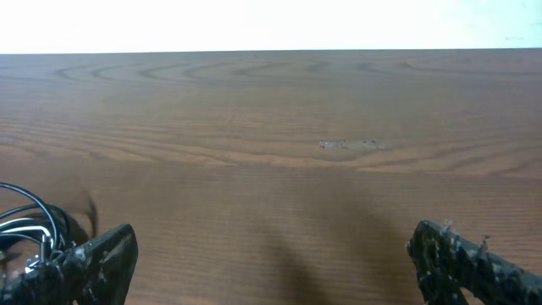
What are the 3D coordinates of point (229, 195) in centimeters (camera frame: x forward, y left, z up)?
(30.3, 4.3, -4.8)

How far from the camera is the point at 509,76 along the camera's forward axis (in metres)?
0.447

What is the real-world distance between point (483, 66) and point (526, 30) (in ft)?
0.425

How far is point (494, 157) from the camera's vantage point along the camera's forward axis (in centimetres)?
31.9

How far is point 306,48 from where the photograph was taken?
0.584m

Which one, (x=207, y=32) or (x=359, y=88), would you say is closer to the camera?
(x=359, y=88)

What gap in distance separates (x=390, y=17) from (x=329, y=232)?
0.460 m

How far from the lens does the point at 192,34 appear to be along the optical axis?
1.948 ft

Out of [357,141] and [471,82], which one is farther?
[471,82]

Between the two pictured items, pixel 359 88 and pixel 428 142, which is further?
pixel 359 88

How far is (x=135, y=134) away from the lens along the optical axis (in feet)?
1.308

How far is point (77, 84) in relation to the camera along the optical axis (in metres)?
0.533

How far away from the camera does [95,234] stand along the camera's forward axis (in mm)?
277

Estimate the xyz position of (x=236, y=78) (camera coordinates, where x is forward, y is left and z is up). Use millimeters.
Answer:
(507, 59, 134)

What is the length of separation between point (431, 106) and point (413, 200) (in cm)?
19.1

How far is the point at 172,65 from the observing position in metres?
0.568

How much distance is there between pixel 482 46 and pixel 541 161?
33.4cm

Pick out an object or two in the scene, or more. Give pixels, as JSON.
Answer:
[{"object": "cables", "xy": [25, 222]}]
